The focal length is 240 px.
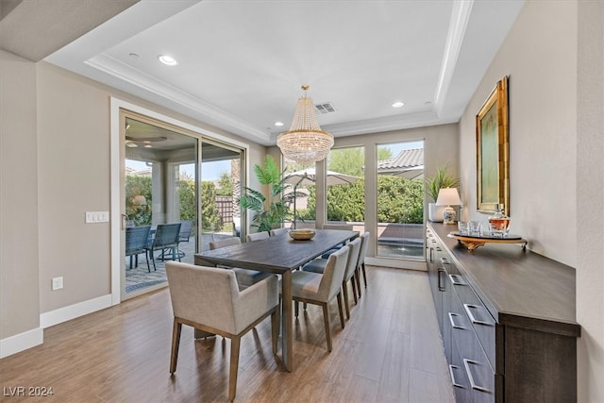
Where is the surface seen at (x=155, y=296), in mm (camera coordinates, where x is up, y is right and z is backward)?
(-1284, -1977, -3260)

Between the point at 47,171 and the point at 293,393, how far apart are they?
10.0 feet

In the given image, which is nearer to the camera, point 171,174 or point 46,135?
point 46,135

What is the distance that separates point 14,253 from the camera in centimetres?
200

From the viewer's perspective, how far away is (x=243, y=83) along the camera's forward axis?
126 inches

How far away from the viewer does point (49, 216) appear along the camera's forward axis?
2.44 metres

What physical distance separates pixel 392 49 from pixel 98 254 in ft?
13.0

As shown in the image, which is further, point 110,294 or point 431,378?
point 110,294

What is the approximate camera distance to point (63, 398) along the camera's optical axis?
153cm

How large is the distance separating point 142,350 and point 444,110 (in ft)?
15.4

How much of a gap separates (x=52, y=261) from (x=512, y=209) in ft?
14.0

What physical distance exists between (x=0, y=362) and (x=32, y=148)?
1.71m

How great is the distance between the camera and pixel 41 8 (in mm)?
1600

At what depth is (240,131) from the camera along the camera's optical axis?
4828 mm

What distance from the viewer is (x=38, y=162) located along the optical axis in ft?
7.64

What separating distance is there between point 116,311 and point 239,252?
5.87 ft

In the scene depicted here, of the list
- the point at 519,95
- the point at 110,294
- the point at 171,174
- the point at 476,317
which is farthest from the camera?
the point at 171,174

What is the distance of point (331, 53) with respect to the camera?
2525 millimetres

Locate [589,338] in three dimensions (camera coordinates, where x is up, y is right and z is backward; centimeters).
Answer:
(-39, 82, -69)

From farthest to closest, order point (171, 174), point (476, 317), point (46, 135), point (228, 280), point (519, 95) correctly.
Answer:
point (171, 174) > point (46, 135) > point (519, 95) > point (228, 280) > point (476, 317)

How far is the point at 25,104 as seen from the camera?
2.06m

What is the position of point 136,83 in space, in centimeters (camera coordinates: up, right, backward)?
(142, -200, -292)

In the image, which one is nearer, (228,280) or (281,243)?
(228,280)
